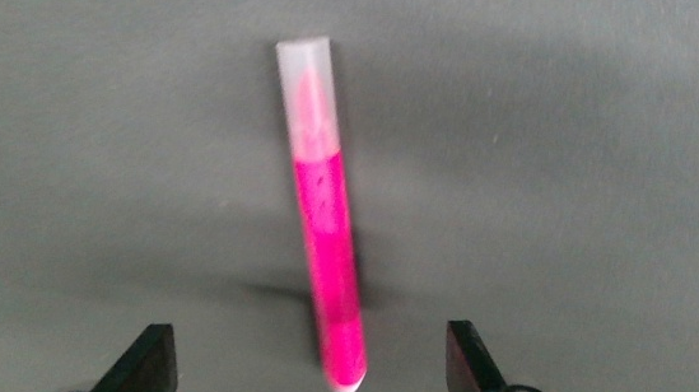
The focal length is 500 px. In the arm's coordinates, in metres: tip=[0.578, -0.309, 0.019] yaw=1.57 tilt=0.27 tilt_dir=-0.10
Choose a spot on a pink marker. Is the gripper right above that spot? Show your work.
Pink marker: pixel (327, 243)
Going straight down, the gripper lands at: (317, 320)
Error right in the image: about 0.005 m
Error up in the image: about 0.033 m
Image right, in the arm's axes = (cos(yaw), sin(yaw)) = (cos(1.57), sin(1.57)) = (0.001, 1.000)
Image up, in the arm's axes = (-sin(yaw), cos(yaw)) = (-1.000, 0.001)
Move = error right * image right + error up * image up = 0.005 * (0.001, 1.000) + 0.033 * (-1.000, 0.001) = (-0.033, 0.005) m
Target = tip + move = (0.578, -0.309) + (-0.033, 0.005) = (0.545, -0.304) m
Length of the move = sqrt((-0.033)^2 + 0.005^2) = 0.033 m
Lined up (within 0.02 m)? 0.033 >= 0.02, so no
